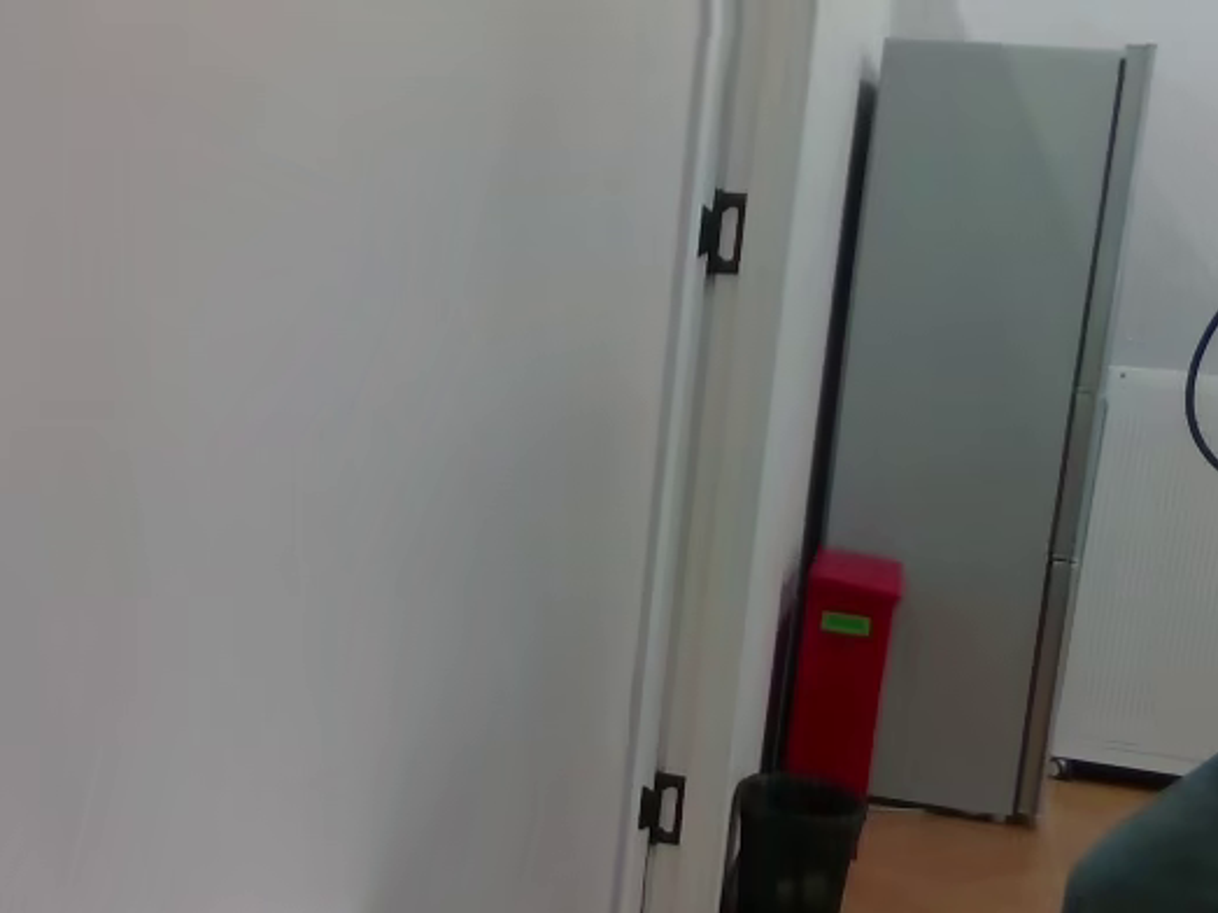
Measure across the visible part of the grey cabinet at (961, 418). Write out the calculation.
Real size ≈ 172.0 cm
Edge pixels: (909, 804), (1012, 45)
Size in pixels = √((1012 - 909)² + (804 - 45)²) = 766 px
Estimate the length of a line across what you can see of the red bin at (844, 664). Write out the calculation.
Real size ≈ 18.5 cm
Edge pixels: (794, 664), (883, 680)
Size in pixels = √((883 - 794)² + (680 - 664)²) = 90 px
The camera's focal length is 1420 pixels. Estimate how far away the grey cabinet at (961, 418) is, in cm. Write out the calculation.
Distance = focal length · real size / size in pixels = 1420 · 172.0 / 766 = 318.9 cm
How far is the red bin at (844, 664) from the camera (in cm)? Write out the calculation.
Distance = focal length · real size / size in pixels = 1420 · 18.5 / 90 = 291.9 cm
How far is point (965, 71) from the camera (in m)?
3.094
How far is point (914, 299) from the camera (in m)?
3.187
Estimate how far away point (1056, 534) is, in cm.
324.8
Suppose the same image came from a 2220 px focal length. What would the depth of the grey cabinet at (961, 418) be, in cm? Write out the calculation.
Distance = focal length · real size / size in pixels = 2220 · 172.0 / 766 = 498.5 cm
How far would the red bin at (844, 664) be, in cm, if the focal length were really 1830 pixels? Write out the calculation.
Distance = focal length · real size / size in pixels = 1830 · 18.5 / 90 = 376.2 cm
